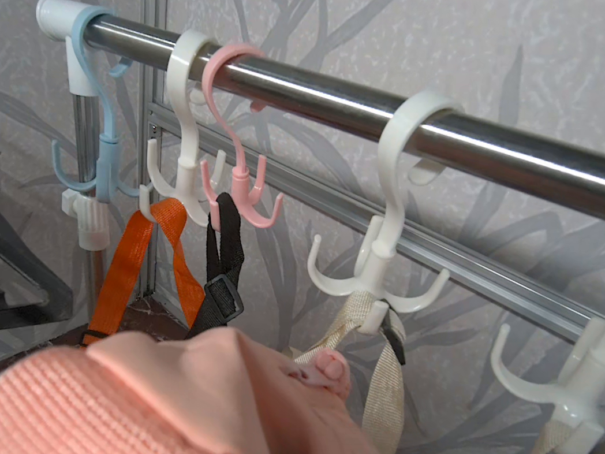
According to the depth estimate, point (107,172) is 31.1 cm from the camera.
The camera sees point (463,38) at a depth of 46.9 cm.
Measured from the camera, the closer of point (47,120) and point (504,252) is point (504,252).
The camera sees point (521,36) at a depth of 44.1 cm.
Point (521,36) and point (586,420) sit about 36.6 cm from each other.
